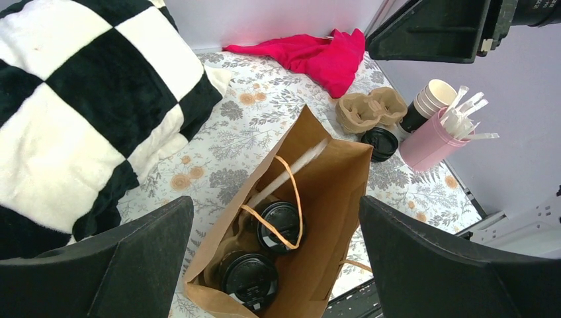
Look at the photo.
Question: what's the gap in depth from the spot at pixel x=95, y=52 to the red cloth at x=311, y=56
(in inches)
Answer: 17.3 inches

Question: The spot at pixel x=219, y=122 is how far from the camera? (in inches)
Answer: 27.7 inches

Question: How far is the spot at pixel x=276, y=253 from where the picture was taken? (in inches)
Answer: 18.4 inches

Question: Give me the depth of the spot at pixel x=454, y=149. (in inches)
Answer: 27.6 inches

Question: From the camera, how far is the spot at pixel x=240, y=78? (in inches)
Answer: 31.0 inches

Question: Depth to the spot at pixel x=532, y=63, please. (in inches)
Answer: 26.3 inches

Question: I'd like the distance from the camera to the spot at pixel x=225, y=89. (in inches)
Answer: 28.2 inches

